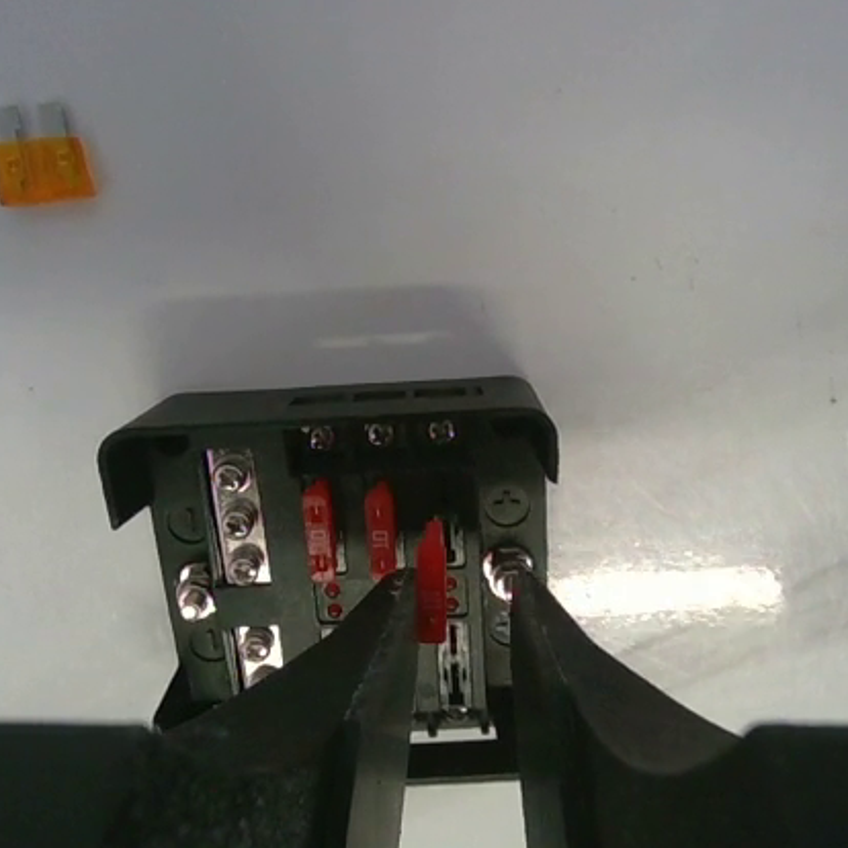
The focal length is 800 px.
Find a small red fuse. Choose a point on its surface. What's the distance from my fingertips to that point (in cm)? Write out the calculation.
Where the fingertips would meet: pixel (428, 582), depth ≈ 15.0 cm
Small red fuse: pixel (320, 506), depth ≈ 15.8 cm
Ahead = object depth − fingertip depth = 15.8 − 15.0 = 0.8 cm
Right of the fingertips ≈ -2.2 cm
Down from the fingertips ≈ -1.4 cm
Straight-line distance = √(ahead² + right² + down²) = √(0.8² + (-2.2)² + (-1.4)²) = 2.7 cm
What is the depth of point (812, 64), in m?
0.162
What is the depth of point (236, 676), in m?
0.179
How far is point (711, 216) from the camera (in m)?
0.172
